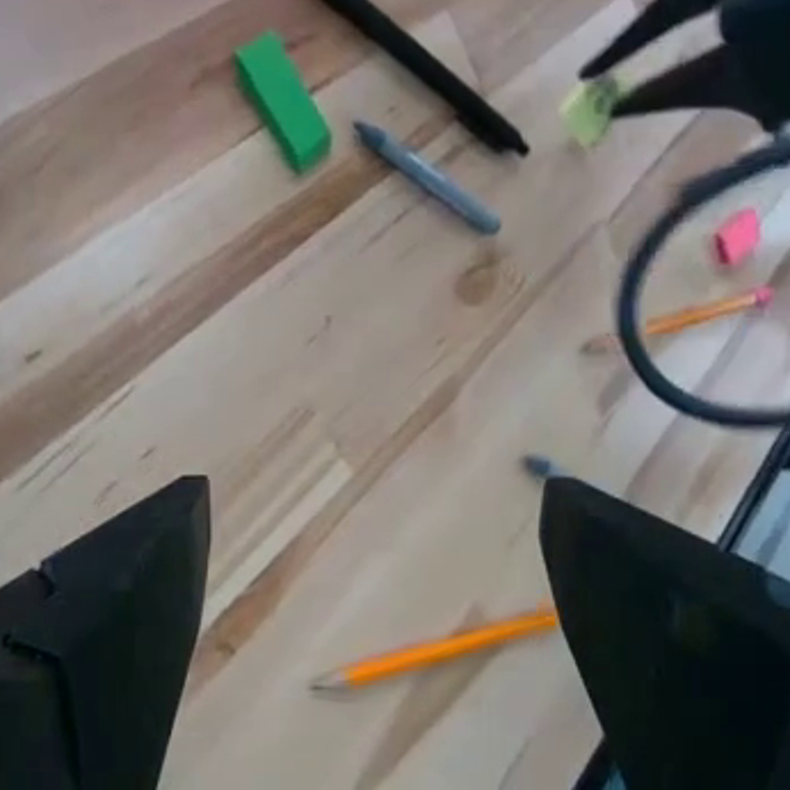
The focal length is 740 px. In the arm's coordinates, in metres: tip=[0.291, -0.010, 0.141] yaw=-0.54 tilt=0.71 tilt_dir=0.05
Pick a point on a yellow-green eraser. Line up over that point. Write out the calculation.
Yellow-green eraser: pixel (578, 115)
Going straight down, the gripper lands at: (71, 455)
Offset right in the image ≈ 0.256 m
Offset up in the image ≈ 0.164 m
Image right, in the arm's axes = (cos(yaw), sin(yaw)) = (cos(-0.54), sin(-0.54)) = (0.858, -0.514)
Image up, in the arm's axes = (-sin(yaw), cos(yaw)) = (0.514, 0.858)
Move = offset right × image right + offset up × image up = 0.256 × (0.858, -0.514) + 0.164 × (0.514, 0.858) = (0.304, 0.009) m
Goal = tip + move = (0.291, -0.010) + (0.304, 0.009) = (0.595, -0.001) m
Distance to move = √(0.304² + 0.009²) = 0.304 m
Lined up before moving (within 0.02 m)? 0.304 ≥ 0.02, so no
